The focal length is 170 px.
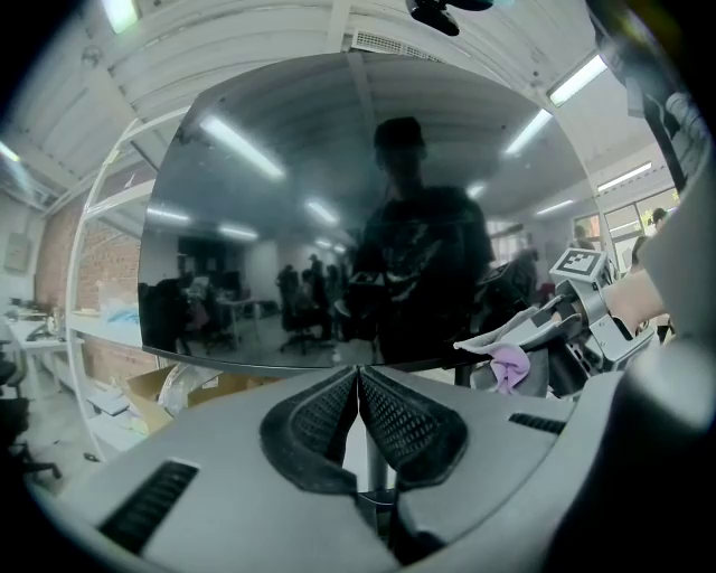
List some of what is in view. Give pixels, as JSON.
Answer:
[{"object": "screen", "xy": [336, 190]}, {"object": "cloth", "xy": [509, 365]}]

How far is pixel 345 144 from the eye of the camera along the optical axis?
0.23 m

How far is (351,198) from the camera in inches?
8.42
